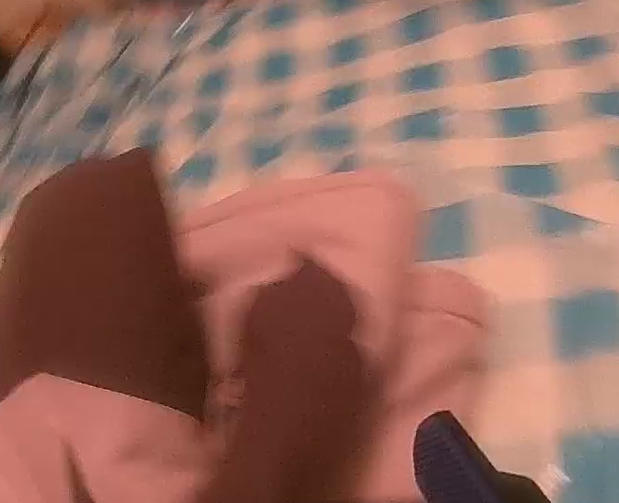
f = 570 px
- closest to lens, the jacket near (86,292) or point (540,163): The jacket near (86,292)
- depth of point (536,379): 33.3 centimeters
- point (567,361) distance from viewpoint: 33.2 centimeters
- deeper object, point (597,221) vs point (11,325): Point (597,221)
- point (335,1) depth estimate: 85.3 centimeters
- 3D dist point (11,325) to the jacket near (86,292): 4.4 centimeters
